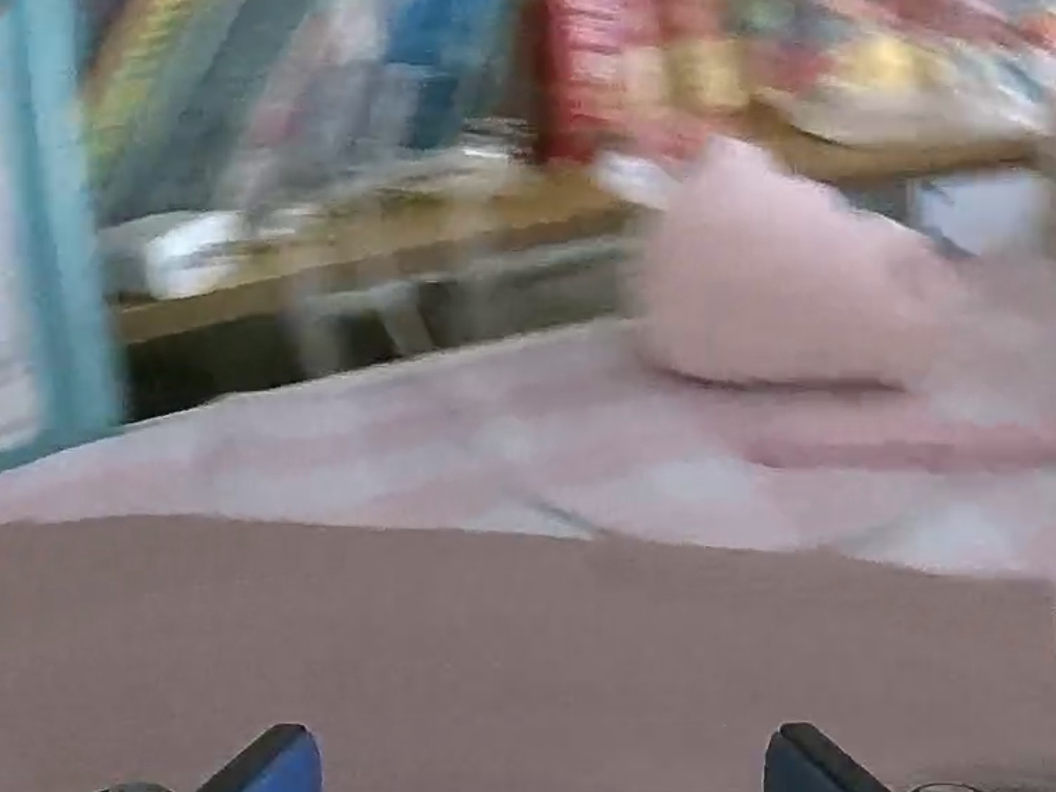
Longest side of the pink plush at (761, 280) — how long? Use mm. 105 millimeters
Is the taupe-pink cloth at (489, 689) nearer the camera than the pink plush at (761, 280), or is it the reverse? the taupe-pink cloth
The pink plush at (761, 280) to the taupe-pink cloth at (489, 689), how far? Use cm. 16.4 centimeters
